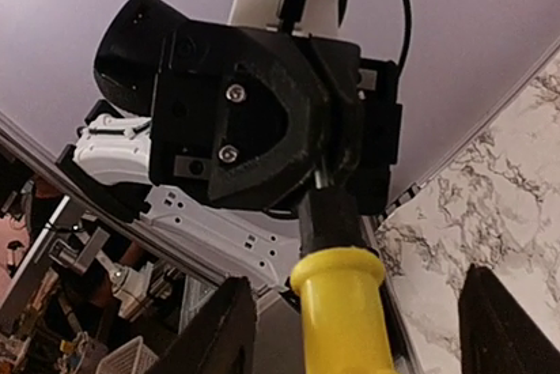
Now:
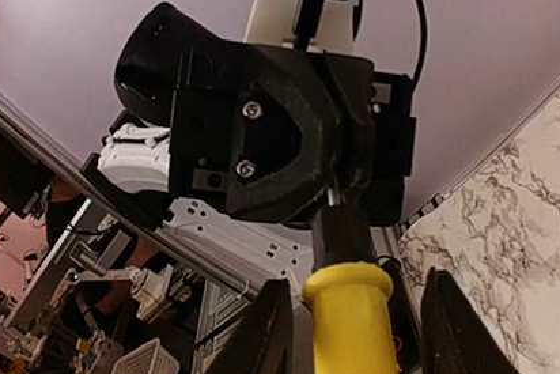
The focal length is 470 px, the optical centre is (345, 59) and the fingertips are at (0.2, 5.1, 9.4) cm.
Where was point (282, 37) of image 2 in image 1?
[266, 21]
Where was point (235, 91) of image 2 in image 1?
[219, 75]
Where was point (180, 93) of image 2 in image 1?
[161, 77]
